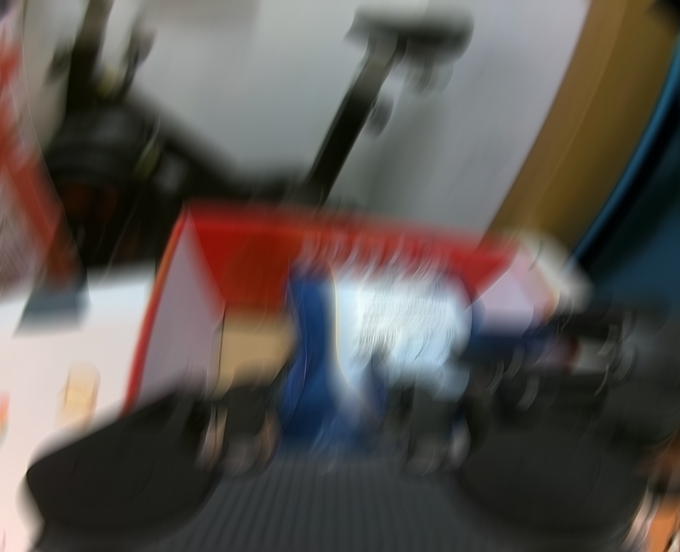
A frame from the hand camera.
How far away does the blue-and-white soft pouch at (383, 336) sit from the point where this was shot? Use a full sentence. Along the camera's viewing axis, the blue-and-white soft pouch at (383, 336) is 0.171 metres out.
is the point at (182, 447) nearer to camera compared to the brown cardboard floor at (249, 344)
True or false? True
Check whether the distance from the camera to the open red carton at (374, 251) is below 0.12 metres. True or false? False
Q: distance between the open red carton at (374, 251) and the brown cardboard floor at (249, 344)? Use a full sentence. The open red carton at (374, 251) and the brown cardboard floor at (249, 344) sit about 0.142 metres from each other.
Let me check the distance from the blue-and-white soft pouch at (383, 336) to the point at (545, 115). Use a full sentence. The segment joining the blue-and-white soft pouch at (383, 336) and the point at (545, 115) has a length of 0.561 metres.
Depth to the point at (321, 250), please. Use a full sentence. The point at (321, 250) lies at roughly 0.252 metres from the camera.
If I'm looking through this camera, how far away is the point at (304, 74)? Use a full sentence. From the look of it, the point at (304, 74) is 0.748 metres from the camera.
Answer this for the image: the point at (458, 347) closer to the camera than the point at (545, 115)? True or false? True
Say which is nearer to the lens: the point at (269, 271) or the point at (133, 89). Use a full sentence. Between the point at (269, 271) and the point at (133, 89), the lens is nearest to the point at (269, 271).
